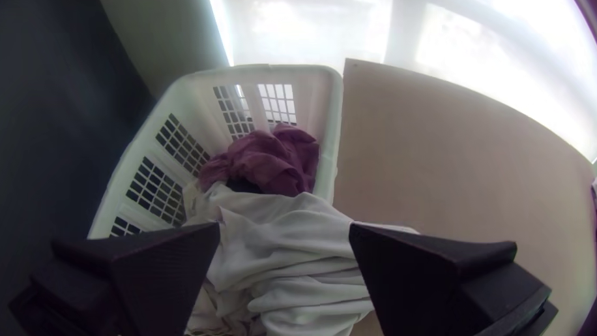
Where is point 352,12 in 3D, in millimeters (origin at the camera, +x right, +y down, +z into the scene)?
(146, -396, 464)

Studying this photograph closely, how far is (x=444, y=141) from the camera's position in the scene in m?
0.320

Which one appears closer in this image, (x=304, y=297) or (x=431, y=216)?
(x=304, y=297)

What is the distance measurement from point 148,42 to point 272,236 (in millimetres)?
926

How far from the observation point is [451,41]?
42.6 cm

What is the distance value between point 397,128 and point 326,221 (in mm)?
207

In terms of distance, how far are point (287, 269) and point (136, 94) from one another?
3.626 ft

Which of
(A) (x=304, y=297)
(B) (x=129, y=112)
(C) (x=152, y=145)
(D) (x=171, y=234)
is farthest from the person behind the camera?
(B) (x=129, y=112)

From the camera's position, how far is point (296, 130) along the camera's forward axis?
522mm

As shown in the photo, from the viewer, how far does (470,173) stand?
0.286 metres

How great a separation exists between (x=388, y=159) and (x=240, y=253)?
256 mm

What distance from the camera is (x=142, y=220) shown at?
406mm

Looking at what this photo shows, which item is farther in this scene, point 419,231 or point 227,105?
point 227,105

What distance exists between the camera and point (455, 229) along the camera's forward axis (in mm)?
245

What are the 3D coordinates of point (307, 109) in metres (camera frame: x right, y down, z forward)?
(0.022, -0.129, 0.490)

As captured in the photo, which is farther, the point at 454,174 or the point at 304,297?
the point at 454,174

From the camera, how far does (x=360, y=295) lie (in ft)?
0.585

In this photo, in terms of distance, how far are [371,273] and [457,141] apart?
35.1 centimetres

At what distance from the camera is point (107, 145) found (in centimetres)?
73.2

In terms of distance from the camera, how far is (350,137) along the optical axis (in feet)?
1.090

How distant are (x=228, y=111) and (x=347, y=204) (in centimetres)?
41.2

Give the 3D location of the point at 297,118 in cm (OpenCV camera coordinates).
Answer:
(-0.2, -11.6, 52.0)

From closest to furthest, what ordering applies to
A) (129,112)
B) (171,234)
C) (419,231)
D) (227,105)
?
(171,234) < (419,231) < (227,105) < (129,112)
